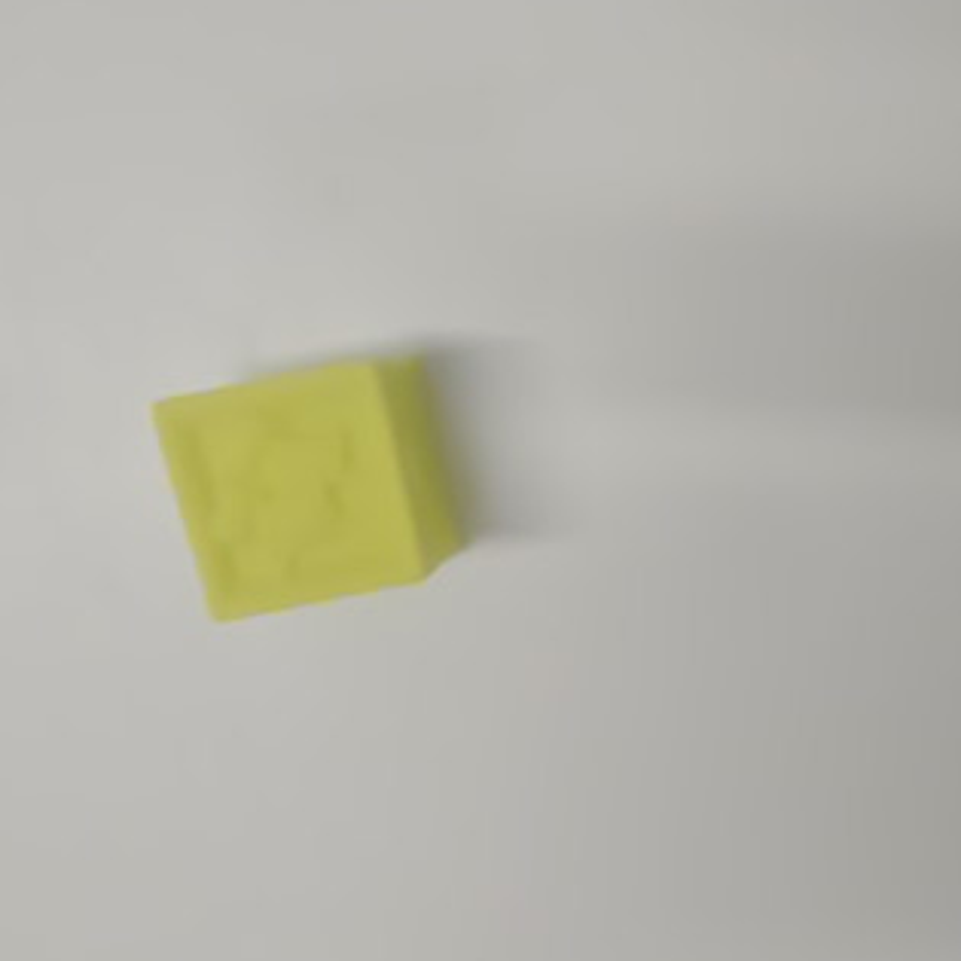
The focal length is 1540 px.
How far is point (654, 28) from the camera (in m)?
0.392
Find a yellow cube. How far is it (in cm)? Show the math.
Pixel: (300, 486)
Opposite edges: (181, 512), (450, 457)
Apparent size = √((450 − 181)² + (512 − 457)²) = 275 px
Actual size ≈ 7.3 cm
Distance = focal length × actual size ÷ apparent size = 1540 × 7.3 ÷ 275 = 40.9 cm
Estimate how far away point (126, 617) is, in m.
0.435
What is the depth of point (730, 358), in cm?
41.3
